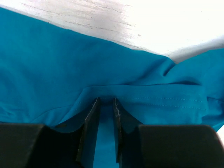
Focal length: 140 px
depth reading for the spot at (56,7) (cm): 11.7
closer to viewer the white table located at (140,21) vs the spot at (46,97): white table located at (140,21)
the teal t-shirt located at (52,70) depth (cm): 13.5
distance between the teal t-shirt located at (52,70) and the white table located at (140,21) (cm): 9.5
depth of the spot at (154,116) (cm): 14.6
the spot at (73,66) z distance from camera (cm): 13.4
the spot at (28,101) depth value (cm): 14.7
